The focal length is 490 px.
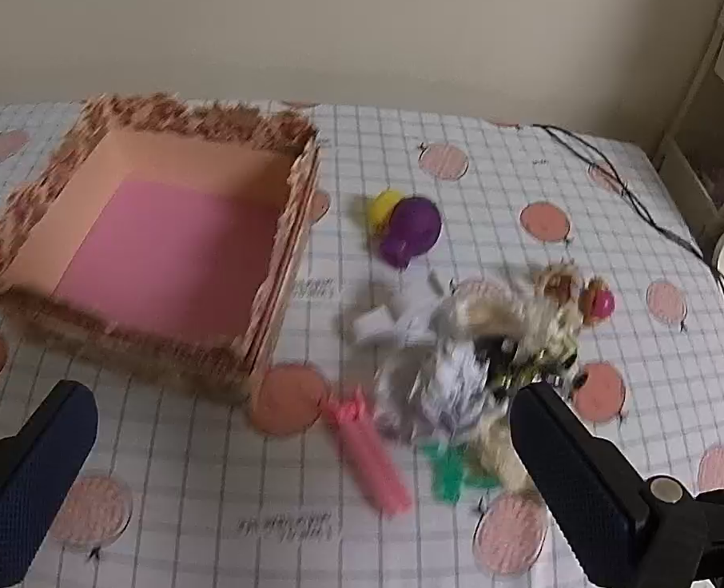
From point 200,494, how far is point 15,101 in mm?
602

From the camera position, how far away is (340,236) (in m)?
0.487

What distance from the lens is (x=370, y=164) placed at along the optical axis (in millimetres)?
556

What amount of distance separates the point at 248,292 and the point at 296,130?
15.2 cm

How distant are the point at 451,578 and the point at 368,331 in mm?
211

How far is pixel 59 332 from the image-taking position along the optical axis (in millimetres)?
318

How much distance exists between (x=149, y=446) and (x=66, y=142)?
272 millimetres

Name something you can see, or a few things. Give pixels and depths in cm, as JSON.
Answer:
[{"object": "purple-and-yellow toy", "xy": [407, 220], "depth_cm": 45.1}, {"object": "decorated open box", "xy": [158, 256], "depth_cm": 43.6}, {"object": "checked tablecloth", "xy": [174, 567], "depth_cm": 29.0}, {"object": "pink clip", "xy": [367, 451], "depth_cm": 35.6}]

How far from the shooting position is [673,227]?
0.592m

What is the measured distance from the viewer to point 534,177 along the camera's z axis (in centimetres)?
58.9

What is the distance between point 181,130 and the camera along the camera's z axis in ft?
1.409

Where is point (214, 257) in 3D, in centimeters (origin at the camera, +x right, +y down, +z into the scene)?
(-13.8, -3.3, 44.5)

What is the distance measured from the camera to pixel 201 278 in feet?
1.411

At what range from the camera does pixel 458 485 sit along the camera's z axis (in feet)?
1.181

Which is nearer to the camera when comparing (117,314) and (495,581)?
(495,581)

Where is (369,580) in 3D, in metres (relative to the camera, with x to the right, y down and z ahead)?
(0.011, 0.206, 0.310)

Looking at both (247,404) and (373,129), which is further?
(373,129)

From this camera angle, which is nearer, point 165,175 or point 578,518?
point 578,518
